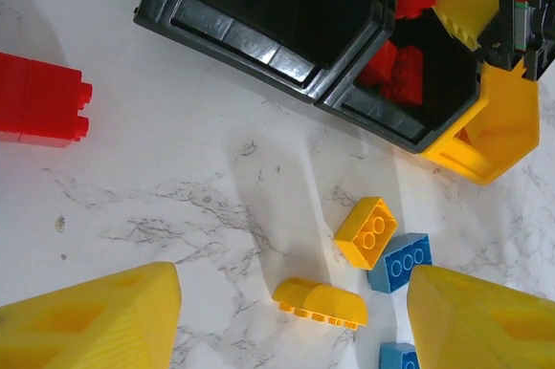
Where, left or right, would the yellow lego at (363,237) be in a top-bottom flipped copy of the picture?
Right
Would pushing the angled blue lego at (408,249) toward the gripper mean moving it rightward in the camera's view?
No
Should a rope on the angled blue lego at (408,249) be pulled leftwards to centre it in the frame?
Yes
